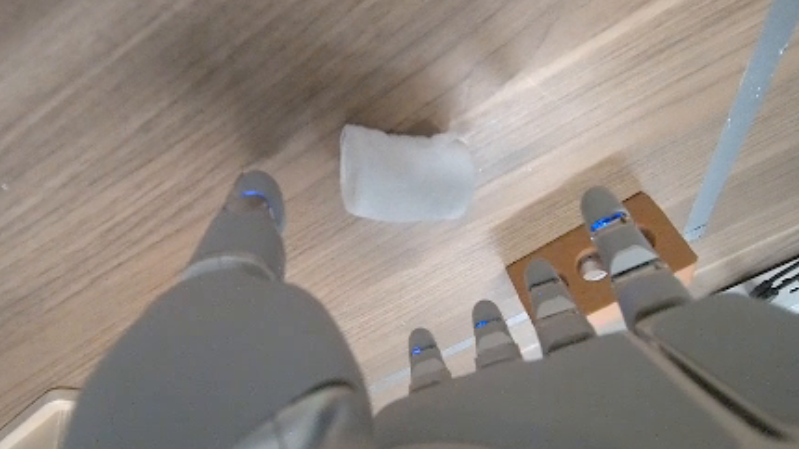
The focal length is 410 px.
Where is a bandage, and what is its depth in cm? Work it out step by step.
Location: (407, 175)
Opposite edges: (341, 170), (476, 183)
Apparent size = sqrt((476 - 341)**2 + (183 - 170)**2) = 136 px
Real size ~ 5.7 cm
Distance = focal length * real size / apparent size = 410 * 5.7 / 136 = 17.2 cm
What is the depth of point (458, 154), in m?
0.168
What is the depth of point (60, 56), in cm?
12.0
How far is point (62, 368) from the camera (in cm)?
23.8
